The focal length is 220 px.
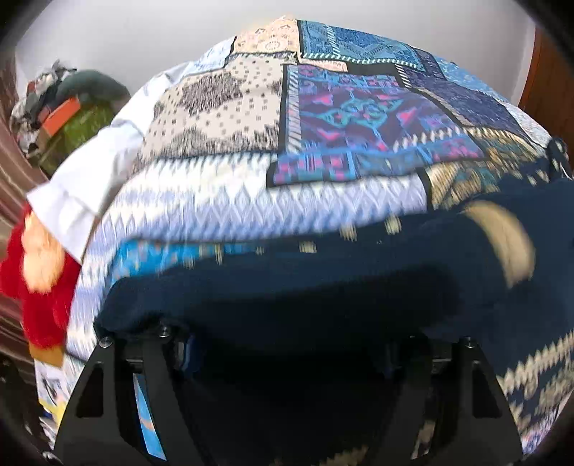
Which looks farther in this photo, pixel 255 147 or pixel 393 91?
pixel 393 91

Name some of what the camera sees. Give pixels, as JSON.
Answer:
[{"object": "white garment", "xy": [93, 172]}, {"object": "red plush toy", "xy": [43, 280]}]

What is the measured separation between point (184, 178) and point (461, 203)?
9.96 inches

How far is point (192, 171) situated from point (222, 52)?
312 millimetres

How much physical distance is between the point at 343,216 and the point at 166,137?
0.823 ft

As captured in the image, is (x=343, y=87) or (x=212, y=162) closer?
(x=212, y=162)

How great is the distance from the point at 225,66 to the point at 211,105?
117mm

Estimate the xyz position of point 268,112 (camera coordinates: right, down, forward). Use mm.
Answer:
(-24, -147, 247)

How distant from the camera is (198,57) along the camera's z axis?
0.843 meters

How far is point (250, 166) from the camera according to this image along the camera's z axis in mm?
202

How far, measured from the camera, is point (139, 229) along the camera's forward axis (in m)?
0.173

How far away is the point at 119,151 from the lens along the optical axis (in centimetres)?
26.6

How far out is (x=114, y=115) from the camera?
3.094ft

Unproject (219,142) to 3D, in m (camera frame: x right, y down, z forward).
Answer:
(-0.076, -0.099, 0.225)

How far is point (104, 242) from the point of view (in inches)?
6.87

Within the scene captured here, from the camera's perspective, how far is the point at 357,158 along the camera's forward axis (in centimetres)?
17.6

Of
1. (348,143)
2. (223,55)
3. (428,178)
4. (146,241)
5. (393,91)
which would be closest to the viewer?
(428,178)

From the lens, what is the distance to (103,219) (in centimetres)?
19.5
